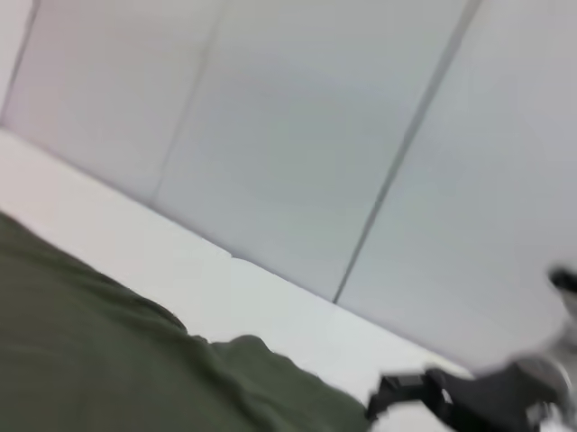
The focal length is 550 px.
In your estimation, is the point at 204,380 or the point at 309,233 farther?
the point at 309,233

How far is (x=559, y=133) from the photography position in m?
0.688

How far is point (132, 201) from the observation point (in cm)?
96.9

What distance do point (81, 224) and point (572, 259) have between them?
648mm

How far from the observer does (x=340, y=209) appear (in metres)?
0.811

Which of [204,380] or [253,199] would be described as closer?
[204,380]

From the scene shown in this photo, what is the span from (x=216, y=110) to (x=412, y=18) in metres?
0.327

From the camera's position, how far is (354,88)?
0.788 meters

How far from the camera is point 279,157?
84.5 centimetres

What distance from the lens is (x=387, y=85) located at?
30.28 inches

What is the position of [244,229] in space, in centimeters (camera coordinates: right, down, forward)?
(-6.1, 1.7, 88.4)

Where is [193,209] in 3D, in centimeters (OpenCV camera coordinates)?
(-14.9, -1.7, 92.2)

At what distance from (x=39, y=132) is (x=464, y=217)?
779 mm

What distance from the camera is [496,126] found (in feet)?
2.350

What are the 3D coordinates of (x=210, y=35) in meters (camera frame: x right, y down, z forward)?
(-0.114, -0.294, 0.880)

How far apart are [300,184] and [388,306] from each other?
22.3 cm

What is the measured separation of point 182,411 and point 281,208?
0.449 m

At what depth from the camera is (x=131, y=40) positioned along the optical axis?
0.941 meters

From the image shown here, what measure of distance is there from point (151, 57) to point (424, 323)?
2.008 ft

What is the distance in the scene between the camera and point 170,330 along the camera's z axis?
0.550 meters

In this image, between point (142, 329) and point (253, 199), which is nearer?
point (142, 329)

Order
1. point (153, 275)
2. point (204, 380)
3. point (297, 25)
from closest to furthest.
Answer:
point (204, 380) → point (153, 275) → point (297, 25)

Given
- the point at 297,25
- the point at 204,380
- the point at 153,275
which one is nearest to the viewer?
the point at 204,380
